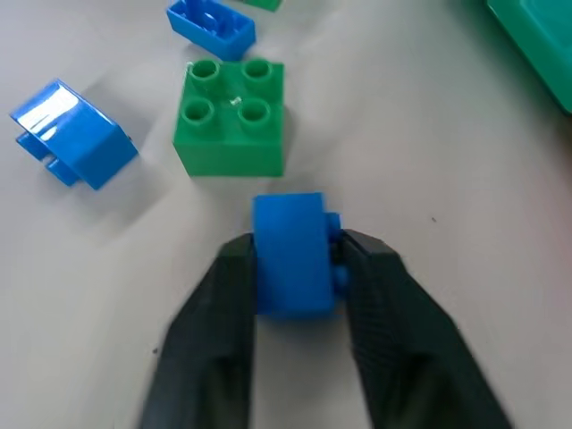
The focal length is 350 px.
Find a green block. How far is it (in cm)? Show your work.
Location: (231, 109)
Opposite edges: (228, 63), (228, 175)
Apparent size = 175 - 63 = 112 px
Real size: about 3.5 cm
Distance from the camera = focal length * real size / apparent size = 350 * 3.5 / 112 = 10.9 cm
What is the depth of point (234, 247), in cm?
8.8
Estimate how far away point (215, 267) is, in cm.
7.8
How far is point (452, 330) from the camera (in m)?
0.064
